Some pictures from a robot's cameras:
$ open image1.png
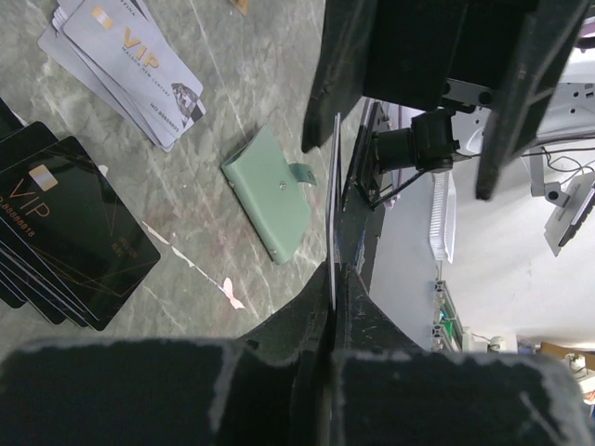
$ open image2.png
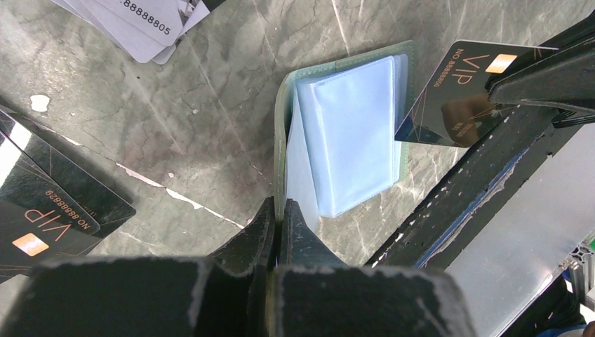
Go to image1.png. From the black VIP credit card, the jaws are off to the right as seen in the photo.
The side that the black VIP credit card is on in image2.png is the right.
